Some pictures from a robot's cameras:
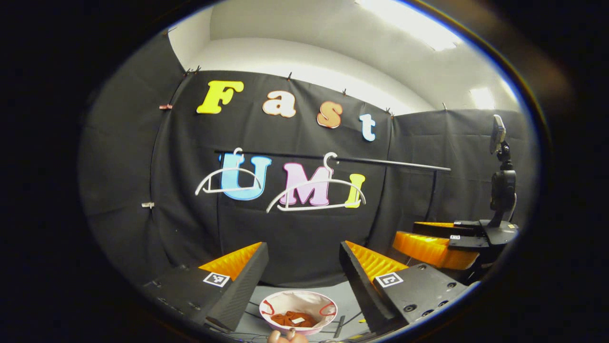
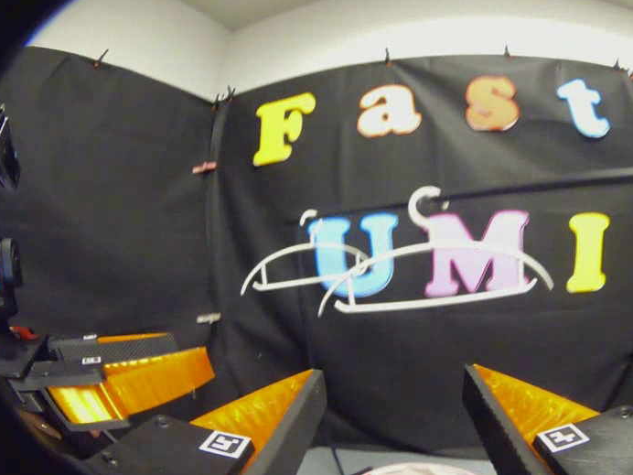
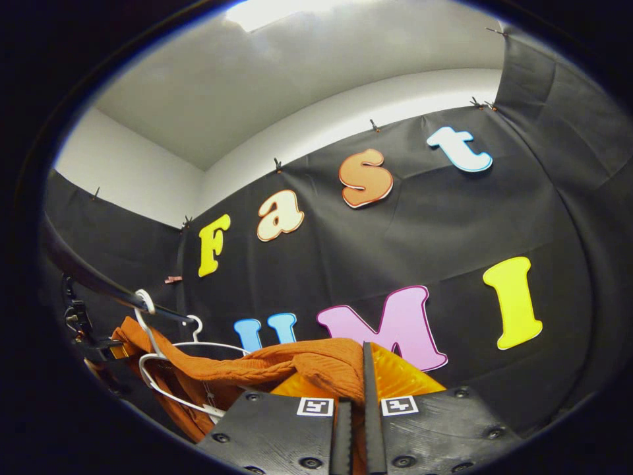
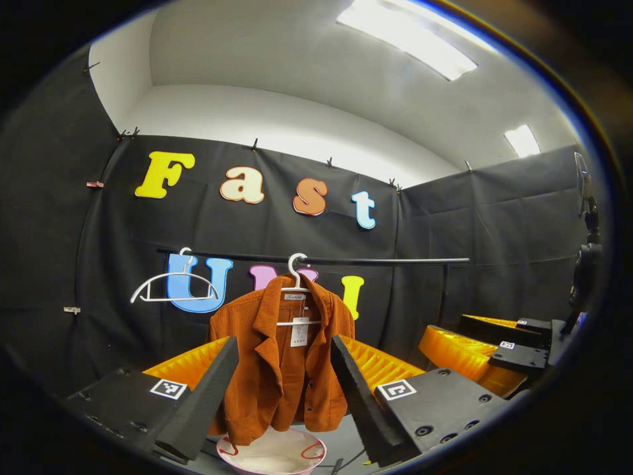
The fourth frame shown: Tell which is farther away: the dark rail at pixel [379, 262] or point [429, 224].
point [429, 224]
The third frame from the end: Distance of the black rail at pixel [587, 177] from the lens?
19.1 centimetres
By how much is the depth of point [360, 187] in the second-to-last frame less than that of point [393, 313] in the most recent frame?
36.3 centimetres
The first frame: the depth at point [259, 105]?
88.4 centimetres
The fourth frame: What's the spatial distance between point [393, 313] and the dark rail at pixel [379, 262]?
82.3 centimetres
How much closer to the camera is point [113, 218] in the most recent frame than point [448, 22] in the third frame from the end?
39.0 centimetres
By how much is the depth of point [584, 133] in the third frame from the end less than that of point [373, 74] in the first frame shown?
78.9 centimetres
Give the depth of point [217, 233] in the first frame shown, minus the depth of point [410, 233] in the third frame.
25.3 centimetres
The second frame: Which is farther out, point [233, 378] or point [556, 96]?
point [233, 378]
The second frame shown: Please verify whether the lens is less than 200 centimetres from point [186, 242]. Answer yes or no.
yes
